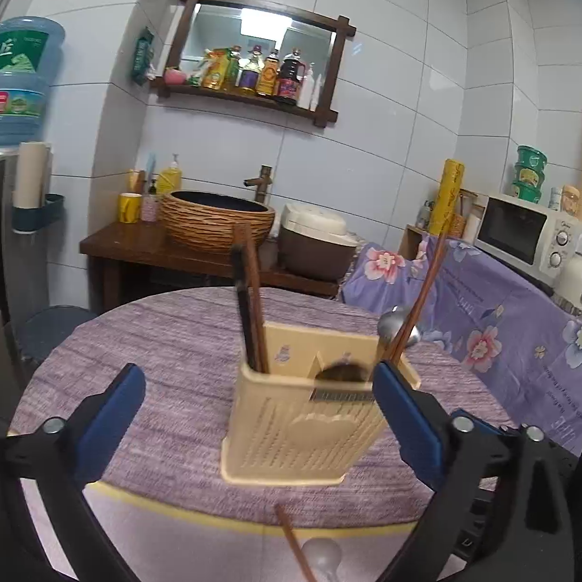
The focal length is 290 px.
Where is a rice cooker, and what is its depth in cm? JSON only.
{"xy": [316, 243], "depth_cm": 78.1}
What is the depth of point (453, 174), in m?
0.99
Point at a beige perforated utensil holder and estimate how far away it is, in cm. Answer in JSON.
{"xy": [296, 420], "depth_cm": 19.7}
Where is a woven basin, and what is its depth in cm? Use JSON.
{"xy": [218, 219], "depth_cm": 79.0}
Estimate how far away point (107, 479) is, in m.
0.20
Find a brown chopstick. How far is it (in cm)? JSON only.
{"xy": [421, 296], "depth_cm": 23.0}
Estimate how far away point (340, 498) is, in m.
0.23
